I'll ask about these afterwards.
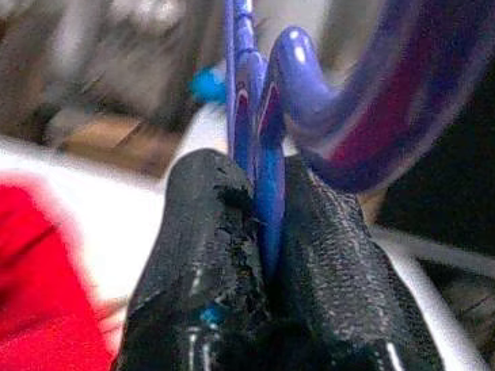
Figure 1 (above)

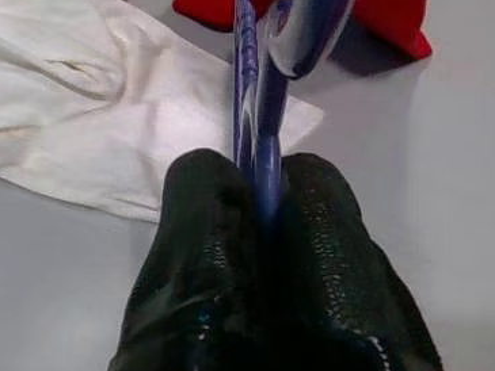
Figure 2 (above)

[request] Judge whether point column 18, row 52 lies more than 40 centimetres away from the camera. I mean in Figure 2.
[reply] No.
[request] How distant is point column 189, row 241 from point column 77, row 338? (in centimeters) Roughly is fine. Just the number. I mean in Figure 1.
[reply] 25
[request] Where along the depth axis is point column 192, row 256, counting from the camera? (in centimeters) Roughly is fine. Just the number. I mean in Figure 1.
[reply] 6
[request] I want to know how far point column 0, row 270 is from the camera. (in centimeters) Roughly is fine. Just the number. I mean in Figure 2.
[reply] 21
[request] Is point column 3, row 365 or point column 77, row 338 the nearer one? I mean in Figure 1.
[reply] point column 3, row 365
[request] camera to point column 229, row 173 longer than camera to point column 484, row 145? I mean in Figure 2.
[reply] No.
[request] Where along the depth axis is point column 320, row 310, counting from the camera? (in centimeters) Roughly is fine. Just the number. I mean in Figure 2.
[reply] 6
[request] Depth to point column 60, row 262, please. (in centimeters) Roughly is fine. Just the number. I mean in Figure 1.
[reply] 38
